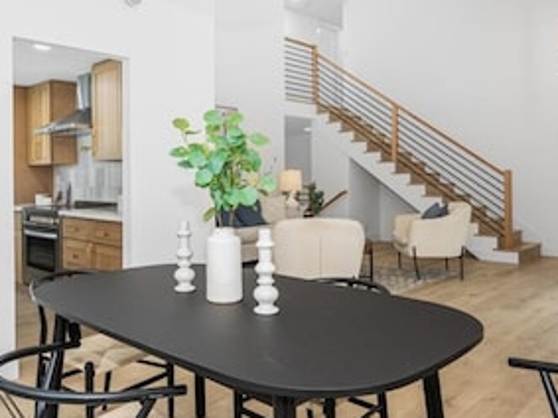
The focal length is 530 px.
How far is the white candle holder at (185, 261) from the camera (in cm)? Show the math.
Endpoints: (184, 220), (183, 292)
Physical size ≈ 27.9 cm
Apparent size = √((184 − 183)² + (292 − 220)²) = 72 px
Distance from the camera = focal length × physical size ÷ apparent size = 530 × 27.9 ÷ 72 = 205.4 cm
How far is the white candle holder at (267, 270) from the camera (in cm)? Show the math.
Endpoints: (265, 226), (265, 315)
Physical size ≈ 28.5 cm
Apparent size = 315 − 226 = 89 px
Distance from the camera = focal length × physical size ÷ apparent size = 530 × 28.5 ÷ 89 = 169.7 cm
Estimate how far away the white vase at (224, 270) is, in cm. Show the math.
Endpoints: (224, 227), (224, 304)
Physical size ≈ 27.6 cm
Apparent size = 304 − 227 = 77 px
Distance from the camera = focal length × physical size ÷ apparent size = 530 × 27.6 ÷ 77 = 190.0 cm
